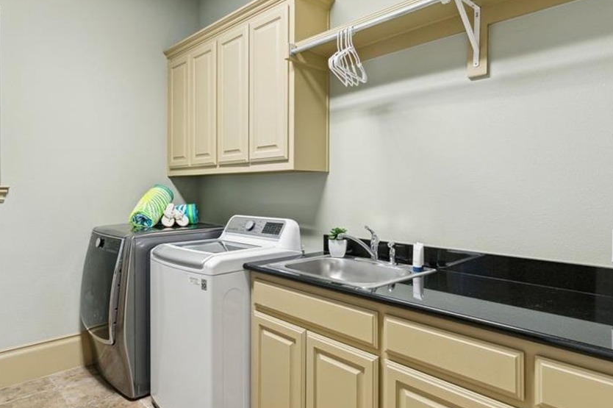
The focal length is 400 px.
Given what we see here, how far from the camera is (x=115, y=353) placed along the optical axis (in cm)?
232

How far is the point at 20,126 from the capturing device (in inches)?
94.6

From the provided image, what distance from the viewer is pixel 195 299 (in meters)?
1.87

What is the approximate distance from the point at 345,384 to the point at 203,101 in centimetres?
202

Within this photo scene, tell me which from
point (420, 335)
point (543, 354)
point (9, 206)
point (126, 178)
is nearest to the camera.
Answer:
point (543, 354)

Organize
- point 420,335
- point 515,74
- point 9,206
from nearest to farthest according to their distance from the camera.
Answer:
point 420,335 < point 515,74 < point 9,206

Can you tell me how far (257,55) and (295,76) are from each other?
0.34m

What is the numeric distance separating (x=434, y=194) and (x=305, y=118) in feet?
2.57

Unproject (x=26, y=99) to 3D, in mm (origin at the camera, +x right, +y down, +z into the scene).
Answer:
(-1817, -676, 2421)

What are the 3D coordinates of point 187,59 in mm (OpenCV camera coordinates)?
(-892, -1078, 2875)

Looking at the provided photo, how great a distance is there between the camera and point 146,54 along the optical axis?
3001 millimetres

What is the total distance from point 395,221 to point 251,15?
1451 millimetres

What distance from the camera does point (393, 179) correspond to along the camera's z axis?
2059mm

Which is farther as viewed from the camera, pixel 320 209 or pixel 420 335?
pixel 320 209

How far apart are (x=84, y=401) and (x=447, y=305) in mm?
2144

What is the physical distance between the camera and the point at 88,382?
2506 mm

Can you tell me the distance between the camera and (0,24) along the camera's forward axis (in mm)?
2292

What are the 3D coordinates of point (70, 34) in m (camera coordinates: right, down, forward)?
(-1.64, -1.17, 2.59)

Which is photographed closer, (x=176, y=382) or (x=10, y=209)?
(x=176, y=382)

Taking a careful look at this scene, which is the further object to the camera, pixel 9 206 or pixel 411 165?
pixel 9 206

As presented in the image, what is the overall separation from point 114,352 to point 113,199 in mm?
1096

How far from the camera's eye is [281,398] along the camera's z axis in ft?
5.88

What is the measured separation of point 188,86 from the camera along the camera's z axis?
113 inches
